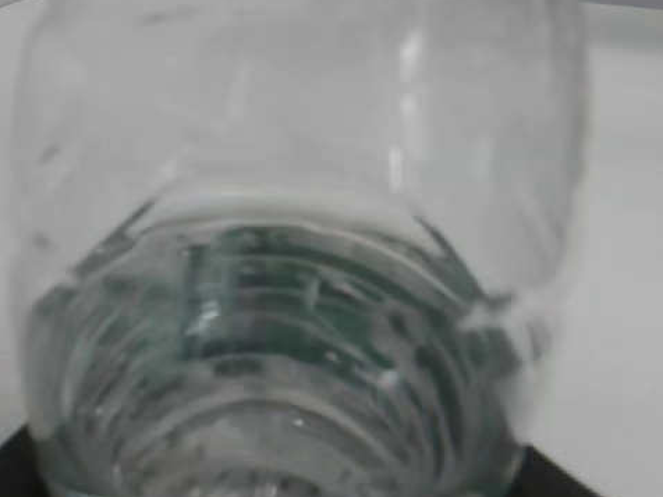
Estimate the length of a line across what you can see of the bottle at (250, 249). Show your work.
Actual size ~ 20.1 cm
Endpoints: (20, 249), (568, 249)
Size in the image = 568 - 20 = 548 px
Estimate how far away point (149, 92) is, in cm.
36.9
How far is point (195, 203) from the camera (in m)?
0.281
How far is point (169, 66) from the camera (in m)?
0.396
